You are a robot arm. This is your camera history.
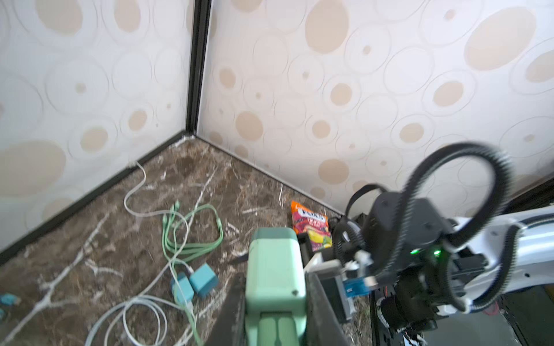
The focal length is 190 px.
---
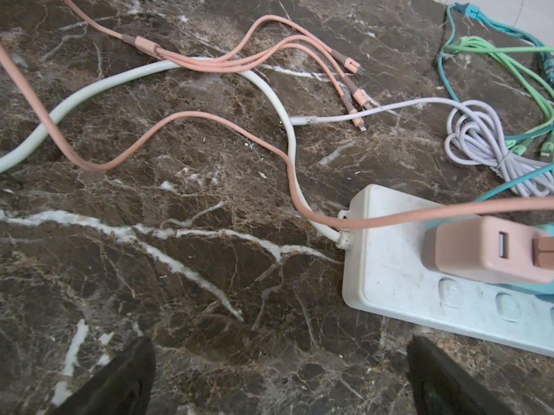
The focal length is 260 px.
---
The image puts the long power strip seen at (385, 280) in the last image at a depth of 0.156 meters.
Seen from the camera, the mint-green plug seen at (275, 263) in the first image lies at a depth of 0.087 meters.
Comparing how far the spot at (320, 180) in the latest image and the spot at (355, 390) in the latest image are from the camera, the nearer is the spot at (355, 390) in the latest image.
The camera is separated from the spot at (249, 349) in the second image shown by 0.157 meters.
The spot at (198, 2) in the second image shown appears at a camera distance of 0.255 meters.
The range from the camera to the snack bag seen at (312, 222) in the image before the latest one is 0.569 meters.
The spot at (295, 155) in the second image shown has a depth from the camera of 0.212 meters.
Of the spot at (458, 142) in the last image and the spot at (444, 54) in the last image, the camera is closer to the spot at (458, 142) in the last image.
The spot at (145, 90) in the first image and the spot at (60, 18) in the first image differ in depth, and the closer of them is the spot at (60, 18) in the first image.
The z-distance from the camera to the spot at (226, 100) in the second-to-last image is 0.660 meters.
